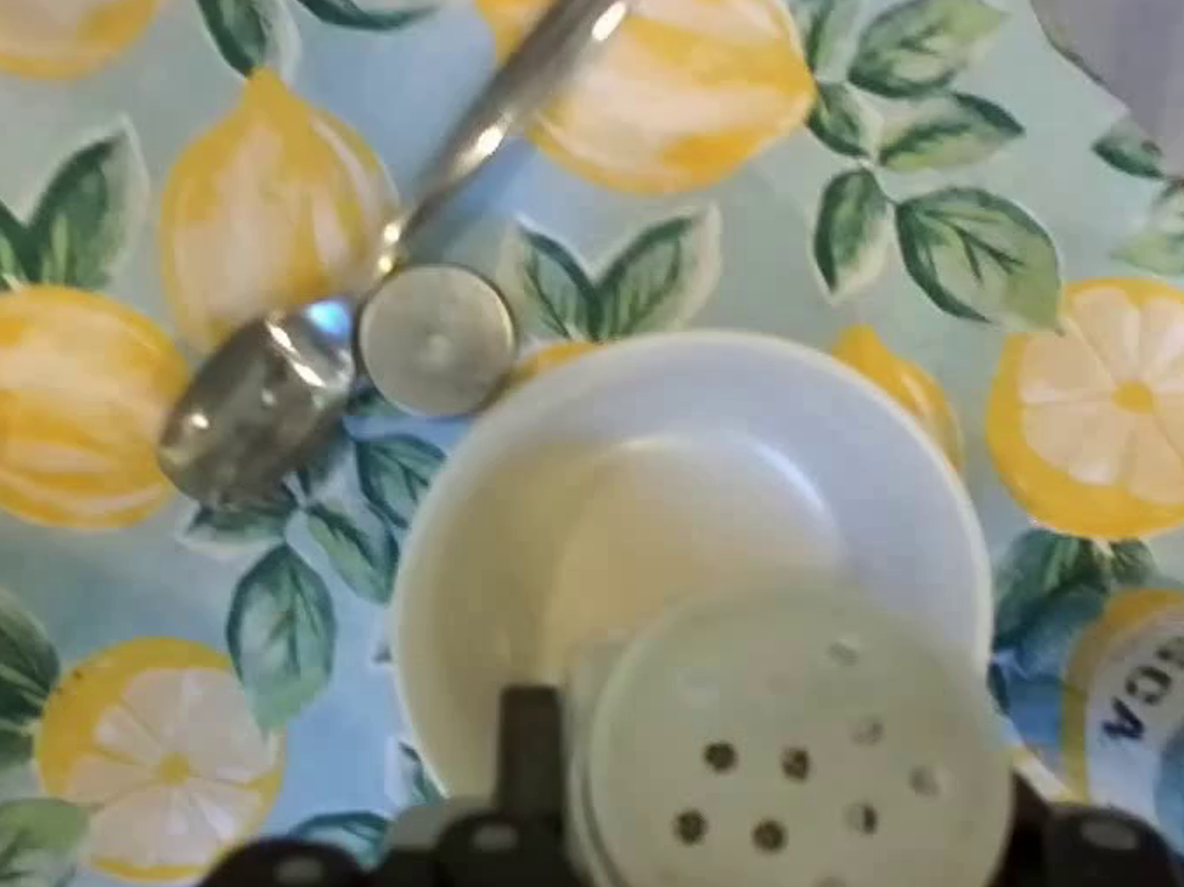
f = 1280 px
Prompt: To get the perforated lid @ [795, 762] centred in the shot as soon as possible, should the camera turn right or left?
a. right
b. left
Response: a

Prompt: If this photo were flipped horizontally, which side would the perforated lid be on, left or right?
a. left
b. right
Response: a

